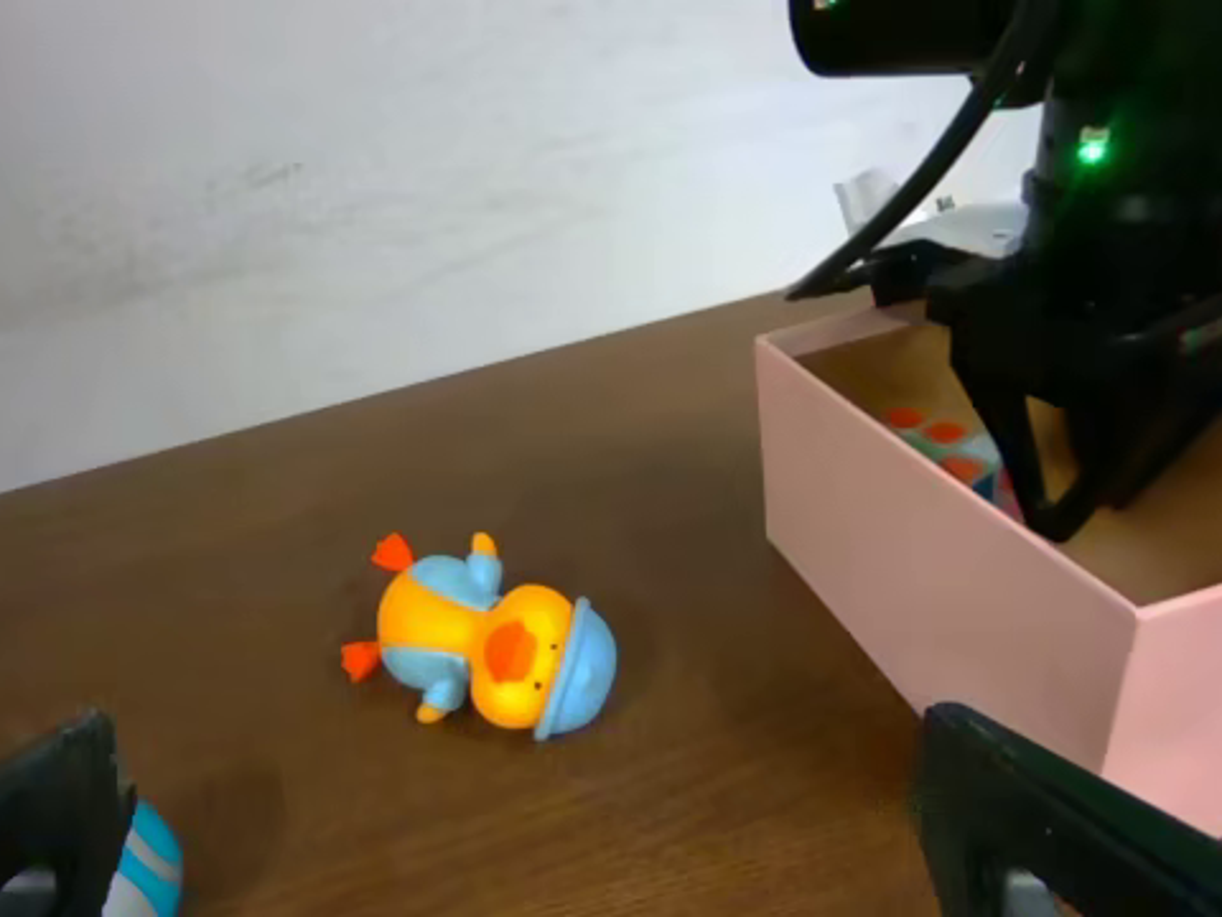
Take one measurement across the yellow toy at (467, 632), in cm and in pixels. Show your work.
Physical span ~ 9.6 cm
Endpoints: (379, 605), (612, 678)
Span in pixels = sqrt((612 - 379)**2 + (678 - 605)**2) = 244 px
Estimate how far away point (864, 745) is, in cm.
28.3
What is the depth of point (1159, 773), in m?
0.208
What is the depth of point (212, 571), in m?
0.457
